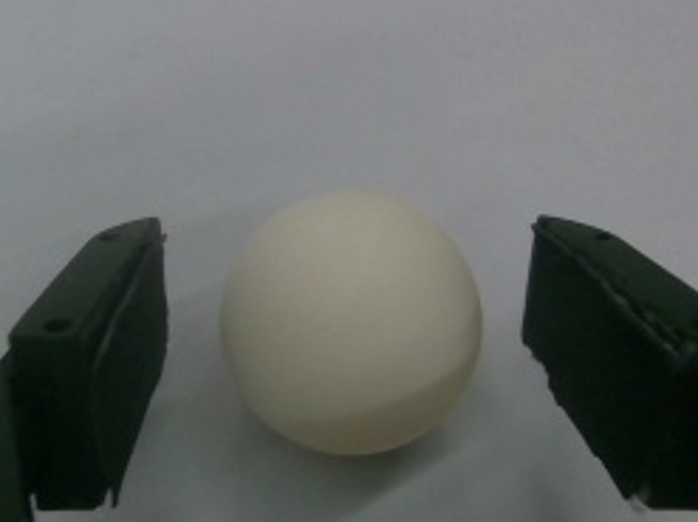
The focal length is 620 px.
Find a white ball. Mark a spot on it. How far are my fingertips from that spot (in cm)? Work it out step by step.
Where the fingertips would meet: at (337, 263), depth ≈ 11.4 cm
White ball: at (349, 294), depth ≈ 8.1 cm
Ahead = object depth - fingertip depth = 8.1 - 11.4 = -3.3 cm
Right of the fingertips ≈ -0.1 cm
Down from the fingertips ≈ 0.2 cm
Distance = √(ahead² + right² + down²) = √((-3.3)² + (-0.1)² + 0.2²) = 3.3 cm
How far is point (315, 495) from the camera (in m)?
0.100
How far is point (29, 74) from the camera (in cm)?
14.2
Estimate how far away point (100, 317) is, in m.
0.069
